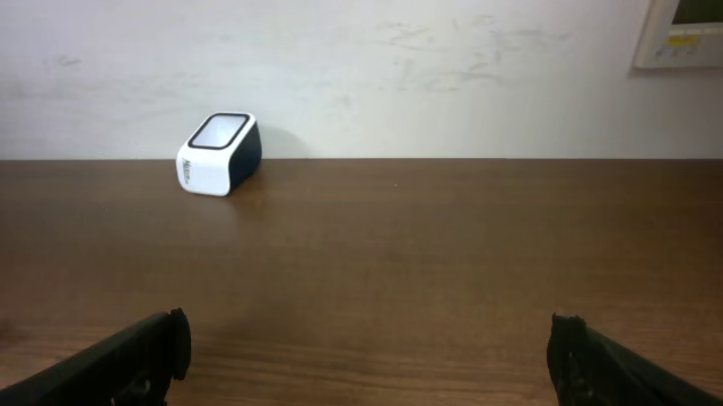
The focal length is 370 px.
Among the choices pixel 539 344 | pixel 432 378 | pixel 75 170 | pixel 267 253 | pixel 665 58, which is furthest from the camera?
pixel 75 170

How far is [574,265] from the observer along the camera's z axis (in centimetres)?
37.0

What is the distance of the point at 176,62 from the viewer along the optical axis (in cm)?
58.7

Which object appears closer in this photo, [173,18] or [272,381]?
[272,381]

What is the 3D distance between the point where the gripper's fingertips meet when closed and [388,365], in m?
0.206

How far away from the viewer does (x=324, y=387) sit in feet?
0.869

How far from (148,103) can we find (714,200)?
0.856 metres

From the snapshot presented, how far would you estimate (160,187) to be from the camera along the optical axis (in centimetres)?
56.7

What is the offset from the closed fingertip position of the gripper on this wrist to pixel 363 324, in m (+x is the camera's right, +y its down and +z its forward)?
(0.005, 0.071, 0.220)

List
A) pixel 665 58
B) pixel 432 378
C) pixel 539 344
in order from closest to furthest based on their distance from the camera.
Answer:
pixel 432 378 → pixel 539 344 → pixel 665 58

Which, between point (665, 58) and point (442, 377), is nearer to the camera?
point (442, 377)

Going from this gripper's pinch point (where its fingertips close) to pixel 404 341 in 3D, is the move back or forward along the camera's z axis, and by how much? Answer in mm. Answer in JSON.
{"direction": "forward", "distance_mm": 203}

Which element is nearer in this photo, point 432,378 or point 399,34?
point 432,378

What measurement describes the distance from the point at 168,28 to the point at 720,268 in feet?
2.491

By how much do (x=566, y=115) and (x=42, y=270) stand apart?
28.63 inches

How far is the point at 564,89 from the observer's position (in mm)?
552

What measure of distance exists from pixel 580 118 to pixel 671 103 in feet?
0.420

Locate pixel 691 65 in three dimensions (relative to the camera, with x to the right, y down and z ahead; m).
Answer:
(0.474, -0.193, 0.517)

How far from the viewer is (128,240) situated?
44.1cm

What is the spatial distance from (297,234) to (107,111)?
0.464 metres

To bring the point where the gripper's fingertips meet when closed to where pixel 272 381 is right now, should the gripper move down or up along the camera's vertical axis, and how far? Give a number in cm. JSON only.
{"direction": "down", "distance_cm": 9.9}

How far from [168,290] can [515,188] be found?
17.78 inches

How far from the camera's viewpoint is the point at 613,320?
1.009 feet

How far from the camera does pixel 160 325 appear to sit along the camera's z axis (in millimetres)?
88

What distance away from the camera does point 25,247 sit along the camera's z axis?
0.438 m

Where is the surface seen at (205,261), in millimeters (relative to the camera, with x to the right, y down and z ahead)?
(-168, 65, 402)

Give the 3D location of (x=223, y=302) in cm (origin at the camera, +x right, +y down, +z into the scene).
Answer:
(-12.7, 9.5, 34.4)
